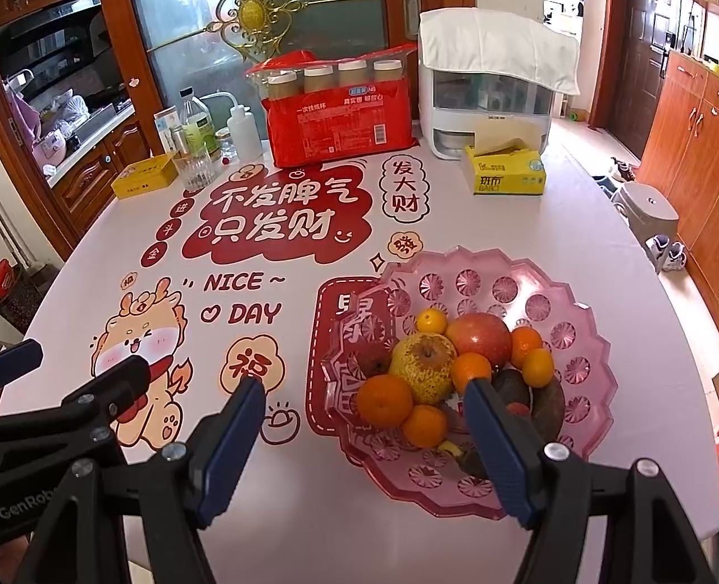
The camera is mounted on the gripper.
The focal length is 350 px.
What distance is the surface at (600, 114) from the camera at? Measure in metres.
2.29 m
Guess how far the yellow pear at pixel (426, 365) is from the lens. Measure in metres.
0.29 m
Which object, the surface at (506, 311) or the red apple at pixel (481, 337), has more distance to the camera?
The surface at (506, 311)
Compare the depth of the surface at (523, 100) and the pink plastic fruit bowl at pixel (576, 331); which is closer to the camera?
The pink plastic fruit bowl at pixel (576, 331)
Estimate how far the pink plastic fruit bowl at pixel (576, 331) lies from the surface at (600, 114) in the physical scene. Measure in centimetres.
328 cm
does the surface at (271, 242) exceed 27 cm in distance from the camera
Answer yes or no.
Yes
